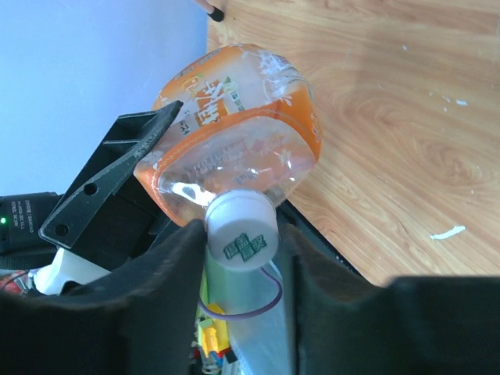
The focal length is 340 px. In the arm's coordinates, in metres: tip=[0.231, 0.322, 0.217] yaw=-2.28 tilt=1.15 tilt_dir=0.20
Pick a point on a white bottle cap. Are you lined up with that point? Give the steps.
White bottle cap: pixel (241, 230)
Going straight down, the gripper lands at: (490, 170)
Offset right in the picture ≈ 0.015 m (measured parallel to the ground, though from here the point appears left of the landing spot)
Offset up in the picture ≈ 0.005 m (measured parallel to the ground, though from here the point appears below the landing spot)
Picture right, in the arm's axes = (cos(yaw), sin(yaw)) = (cos(-2.28), sin(-2.28)) = (-0.651, -0.759)
Picture up, in the arm's axes = (-sin(yaw), cos(yaw)) = (0.759, -0.651)
Move = offset right × picture right + offset up × picture up = 0.015 × (-0.651, -0.759) + 0.005 × (0.759, -0.651) = (-0.006, -0.015) m
Target = tip + move = (0.231, 0.322) + (-0.006, -0.015) = (0.225, 0.307) m
Distance to move = √((-0.006)² + (-0.015)²) = 0.016 m
Lined up (within 0.02 m)? 0.016 < 0.02, so yes
